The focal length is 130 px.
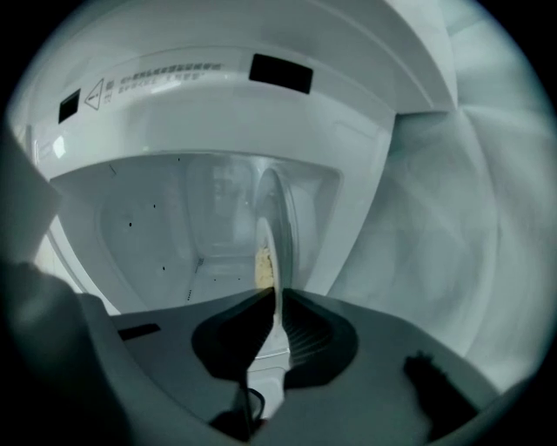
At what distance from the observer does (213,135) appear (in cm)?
3.9

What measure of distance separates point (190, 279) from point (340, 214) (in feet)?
1.082

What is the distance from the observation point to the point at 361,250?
0.088 m

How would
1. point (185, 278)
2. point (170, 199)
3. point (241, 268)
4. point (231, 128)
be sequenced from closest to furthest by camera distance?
point (231, 128), point (170, 199), point (185, 278), point (241, 268)

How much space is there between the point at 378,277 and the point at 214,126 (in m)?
0.121

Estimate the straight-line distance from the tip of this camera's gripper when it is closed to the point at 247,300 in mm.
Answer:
32

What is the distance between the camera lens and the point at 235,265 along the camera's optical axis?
1.180ft

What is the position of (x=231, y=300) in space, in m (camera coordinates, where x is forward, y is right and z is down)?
(0.074, -0.030, 0.049)

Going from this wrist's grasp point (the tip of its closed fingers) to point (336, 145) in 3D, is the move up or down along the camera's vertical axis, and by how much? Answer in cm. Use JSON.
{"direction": "up", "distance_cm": 8.6}

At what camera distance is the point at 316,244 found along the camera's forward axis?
84 millimetres

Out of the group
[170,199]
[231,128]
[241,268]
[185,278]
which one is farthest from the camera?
[241,268]

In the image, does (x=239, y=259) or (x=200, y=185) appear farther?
(x=239, y=259)

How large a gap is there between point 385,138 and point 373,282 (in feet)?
0.299

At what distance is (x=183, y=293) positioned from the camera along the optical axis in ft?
0.697

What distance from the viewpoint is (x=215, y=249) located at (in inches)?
13.98

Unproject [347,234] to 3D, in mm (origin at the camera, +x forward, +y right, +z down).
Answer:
(76, 43, 7)

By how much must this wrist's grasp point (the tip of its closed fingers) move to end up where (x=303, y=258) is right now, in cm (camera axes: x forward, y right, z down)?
(0.4, 2.8, -2.2)

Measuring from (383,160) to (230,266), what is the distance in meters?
0.391

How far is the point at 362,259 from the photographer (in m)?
0.087

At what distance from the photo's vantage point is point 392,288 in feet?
0.204

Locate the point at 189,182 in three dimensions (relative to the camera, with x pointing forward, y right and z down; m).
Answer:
(0.248, -0.195, -0.088)

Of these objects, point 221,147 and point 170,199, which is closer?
point 221,147

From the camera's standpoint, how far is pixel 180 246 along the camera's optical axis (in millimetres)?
240

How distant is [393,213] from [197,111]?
0.355ft

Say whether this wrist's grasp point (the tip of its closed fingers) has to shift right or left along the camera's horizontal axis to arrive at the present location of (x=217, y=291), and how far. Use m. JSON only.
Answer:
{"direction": "left", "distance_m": 0.140}

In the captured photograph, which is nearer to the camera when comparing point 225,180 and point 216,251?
point 225,180

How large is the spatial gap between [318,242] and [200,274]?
1.104 feet
